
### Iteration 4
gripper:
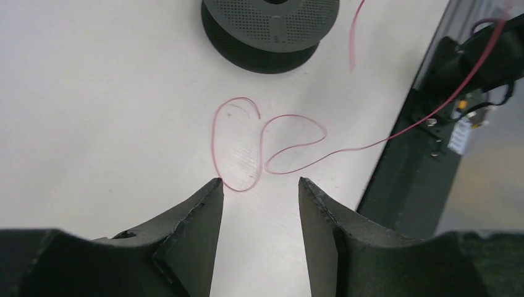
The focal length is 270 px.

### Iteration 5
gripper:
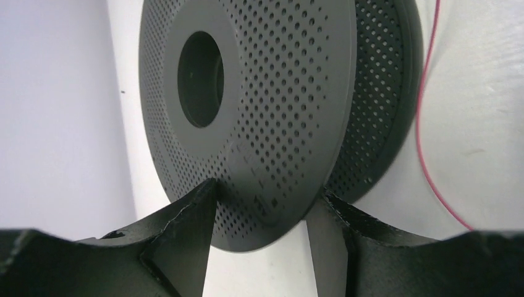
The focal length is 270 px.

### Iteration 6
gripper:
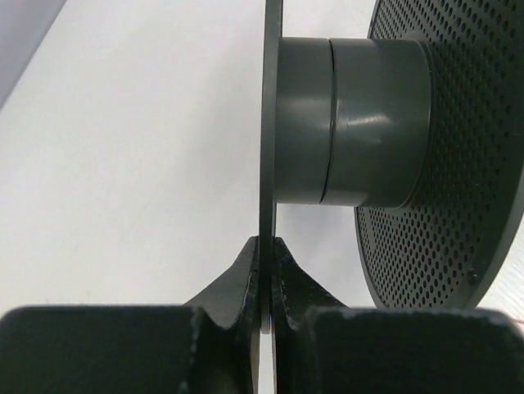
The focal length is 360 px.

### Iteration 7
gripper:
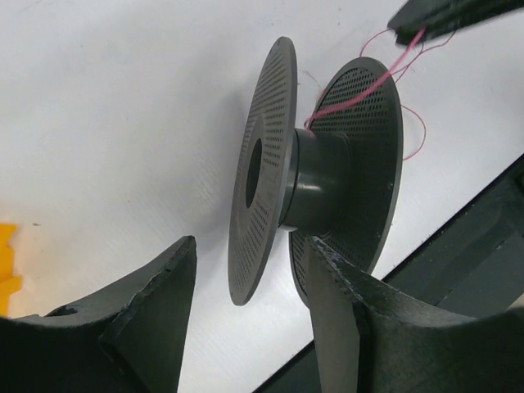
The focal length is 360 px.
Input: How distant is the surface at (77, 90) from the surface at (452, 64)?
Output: About 423 mm apart.
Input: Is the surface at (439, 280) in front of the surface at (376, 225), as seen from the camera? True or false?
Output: False
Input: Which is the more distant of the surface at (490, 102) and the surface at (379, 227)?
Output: Farther: the surface at (490, 102)
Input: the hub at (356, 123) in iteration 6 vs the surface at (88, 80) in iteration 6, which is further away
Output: The surface at (88, 80) in iteration 6.
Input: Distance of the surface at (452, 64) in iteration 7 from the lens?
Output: I'd estimate 429 mm.
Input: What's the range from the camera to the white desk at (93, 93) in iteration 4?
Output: I'd say 351 mm.
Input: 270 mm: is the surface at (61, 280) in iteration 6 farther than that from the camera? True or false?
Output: True
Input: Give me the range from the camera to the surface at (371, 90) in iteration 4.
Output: 445 mm.
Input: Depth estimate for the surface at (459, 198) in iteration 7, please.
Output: Looks like 429 mm.
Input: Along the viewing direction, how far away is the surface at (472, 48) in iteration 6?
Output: That's 105 mm.
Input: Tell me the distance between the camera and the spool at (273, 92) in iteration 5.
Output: Around 105 mm.
